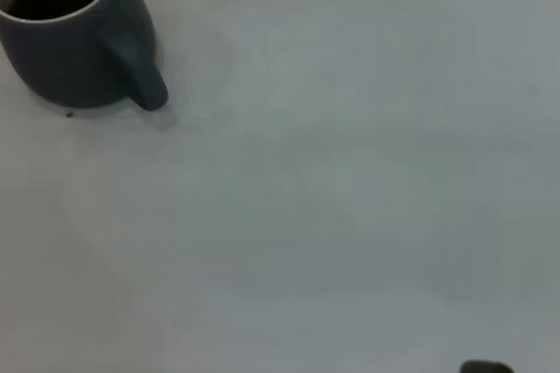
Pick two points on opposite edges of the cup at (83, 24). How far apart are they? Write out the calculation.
Real size ≈ 9.0 cm
Edges: (9, 57), (142, 0)
Apparent size = √((142 - 9)² + (57 - 0)²) = 145 px
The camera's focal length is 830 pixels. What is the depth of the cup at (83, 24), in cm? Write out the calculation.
Depth = focal length · real size / apparent size = 830 · 9.0 / 145 = 51.5 cm
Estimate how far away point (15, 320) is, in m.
0.486
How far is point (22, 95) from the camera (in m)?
0.564
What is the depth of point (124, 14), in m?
0.520
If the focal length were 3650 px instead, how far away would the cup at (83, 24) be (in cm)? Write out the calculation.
Depth = focal length · real size / apparent size = 3650 · 9.0 / 145 = 226.6 cm
